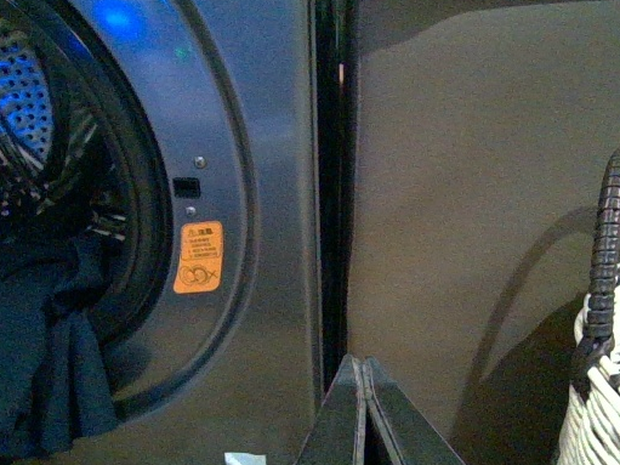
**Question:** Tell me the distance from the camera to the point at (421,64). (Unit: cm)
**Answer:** 31.0 cm.

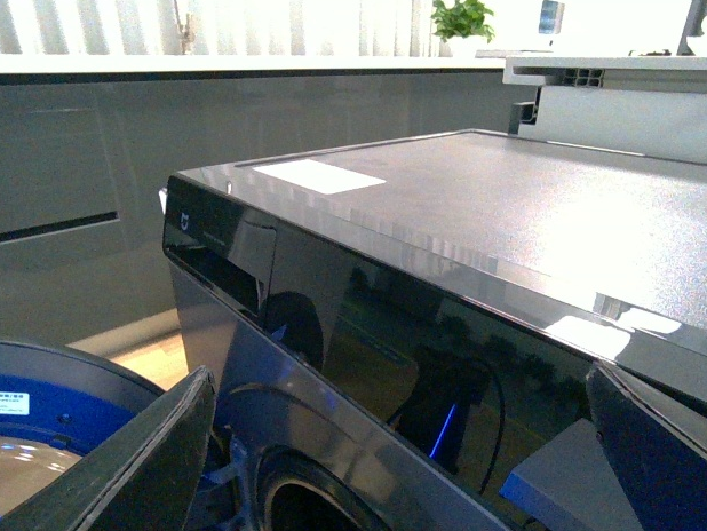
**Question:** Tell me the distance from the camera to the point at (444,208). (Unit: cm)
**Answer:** 34.9 cm.

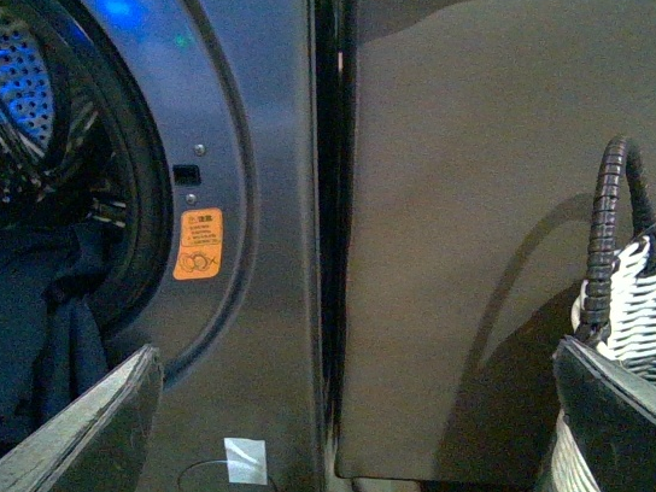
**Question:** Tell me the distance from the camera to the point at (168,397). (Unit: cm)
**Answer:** 45.3 cm.

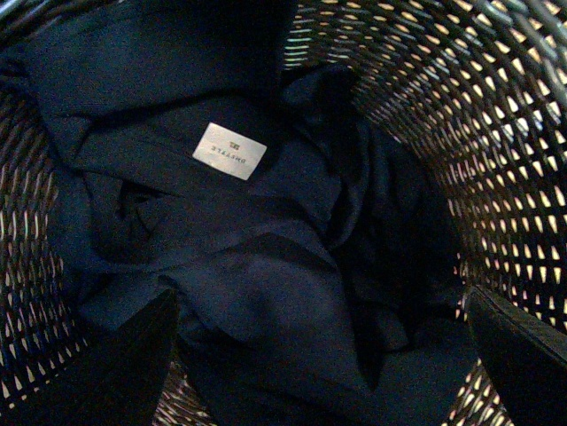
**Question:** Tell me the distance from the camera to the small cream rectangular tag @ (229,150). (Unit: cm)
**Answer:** 20.9 cm.

